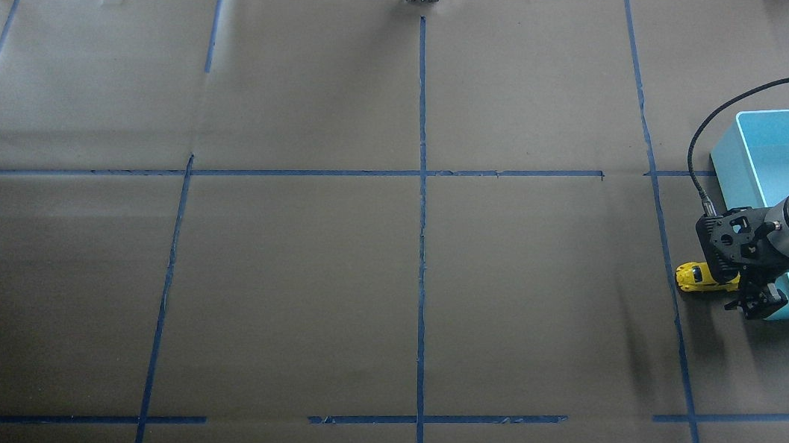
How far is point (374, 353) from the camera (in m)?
0.79
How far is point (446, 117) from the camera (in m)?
0.94
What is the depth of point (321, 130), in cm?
92.9
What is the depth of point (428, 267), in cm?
83.7
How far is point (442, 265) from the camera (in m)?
0.84
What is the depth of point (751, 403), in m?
0.77
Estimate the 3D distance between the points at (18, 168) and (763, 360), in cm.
125.5
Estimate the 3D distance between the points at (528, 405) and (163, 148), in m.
0.74
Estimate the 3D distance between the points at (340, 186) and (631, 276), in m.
0.50
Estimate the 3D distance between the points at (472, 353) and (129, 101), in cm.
75.3
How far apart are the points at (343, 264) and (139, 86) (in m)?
0.52
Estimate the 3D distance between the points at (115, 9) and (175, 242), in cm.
52.6
